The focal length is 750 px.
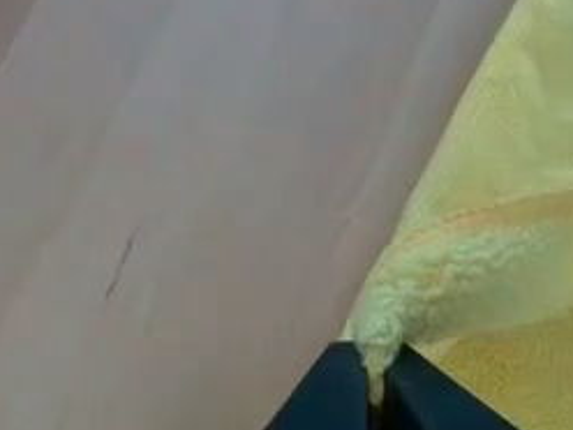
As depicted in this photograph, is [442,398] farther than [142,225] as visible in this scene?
No

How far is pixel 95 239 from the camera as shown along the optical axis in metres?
0.268

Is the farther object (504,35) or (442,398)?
(504,35)

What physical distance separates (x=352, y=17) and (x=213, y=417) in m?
0.162

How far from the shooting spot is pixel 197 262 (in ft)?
0.878

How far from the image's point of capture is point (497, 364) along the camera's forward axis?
25.8 centimetres

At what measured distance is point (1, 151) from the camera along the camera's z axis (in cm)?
27.5

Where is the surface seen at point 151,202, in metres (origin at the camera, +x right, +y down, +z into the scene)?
(-0.049, -0.004, 0.273)

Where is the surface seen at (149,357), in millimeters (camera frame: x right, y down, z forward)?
(-48, 49, 257)

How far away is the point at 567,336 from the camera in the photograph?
10.30 inches

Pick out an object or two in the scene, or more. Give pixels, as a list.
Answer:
- yellow towel (412,290)

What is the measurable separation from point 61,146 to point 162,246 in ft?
0.175

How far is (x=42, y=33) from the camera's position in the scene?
289mm

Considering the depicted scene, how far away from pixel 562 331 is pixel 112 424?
16.0cm

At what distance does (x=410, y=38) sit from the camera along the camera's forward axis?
297mm

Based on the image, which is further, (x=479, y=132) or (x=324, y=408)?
(x=479, y=132)

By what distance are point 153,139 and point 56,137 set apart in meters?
0.035

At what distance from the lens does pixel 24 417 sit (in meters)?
0.250
